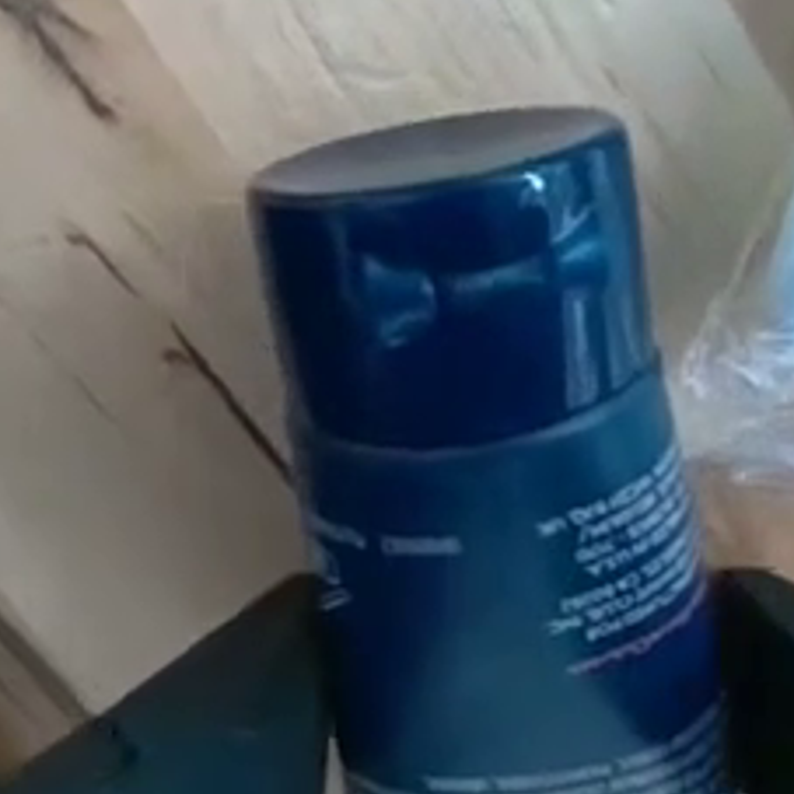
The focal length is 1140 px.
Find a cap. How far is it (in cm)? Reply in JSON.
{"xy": [449, 225], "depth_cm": 7.8}
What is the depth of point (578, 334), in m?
0.08
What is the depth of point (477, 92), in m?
0.10
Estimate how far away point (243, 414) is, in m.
0.11
